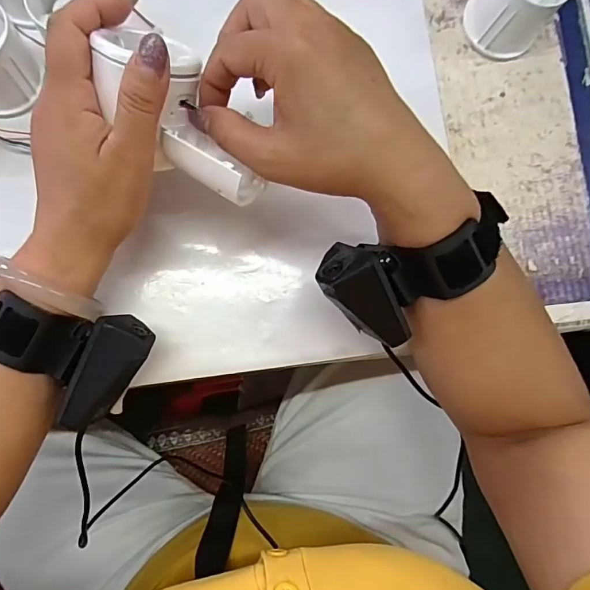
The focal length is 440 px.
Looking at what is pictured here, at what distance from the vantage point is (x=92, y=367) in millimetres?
239

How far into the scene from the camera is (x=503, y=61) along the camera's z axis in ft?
1.177

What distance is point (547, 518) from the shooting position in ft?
0.822

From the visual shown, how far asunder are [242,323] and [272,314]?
0.87 inches

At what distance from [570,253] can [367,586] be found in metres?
0.275

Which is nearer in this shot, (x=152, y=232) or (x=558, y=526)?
(x=558, y=526)

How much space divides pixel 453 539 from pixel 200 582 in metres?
0.308

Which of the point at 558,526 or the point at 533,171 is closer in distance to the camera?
the point at 558,526

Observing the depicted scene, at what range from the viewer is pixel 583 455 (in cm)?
26.1

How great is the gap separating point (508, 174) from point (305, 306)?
0.619ft

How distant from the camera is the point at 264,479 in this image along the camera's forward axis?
485mm

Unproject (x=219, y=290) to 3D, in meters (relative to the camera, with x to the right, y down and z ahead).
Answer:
(-0.054, -0.003, 0.306)

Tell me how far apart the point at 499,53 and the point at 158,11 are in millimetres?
259

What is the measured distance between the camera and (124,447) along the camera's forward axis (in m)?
0.506

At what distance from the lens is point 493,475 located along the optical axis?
295 mm

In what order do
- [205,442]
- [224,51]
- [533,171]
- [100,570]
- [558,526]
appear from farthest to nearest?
[205,442]
[100,570]
[533,171]
[558,526]
[224,51]

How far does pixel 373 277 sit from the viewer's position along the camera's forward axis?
0.781ft

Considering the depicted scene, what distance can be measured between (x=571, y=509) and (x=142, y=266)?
293 mm

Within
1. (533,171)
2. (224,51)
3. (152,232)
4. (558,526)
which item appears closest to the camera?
(224,51)

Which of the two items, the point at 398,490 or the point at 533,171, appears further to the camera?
the point at 398,490

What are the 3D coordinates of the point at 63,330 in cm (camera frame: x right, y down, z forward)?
(-13.1, 2.0, 23.8)

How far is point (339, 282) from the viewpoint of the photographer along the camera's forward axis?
0.233 m

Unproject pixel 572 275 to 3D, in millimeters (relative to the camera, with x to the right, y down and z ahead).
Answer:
(206, -14, 347)
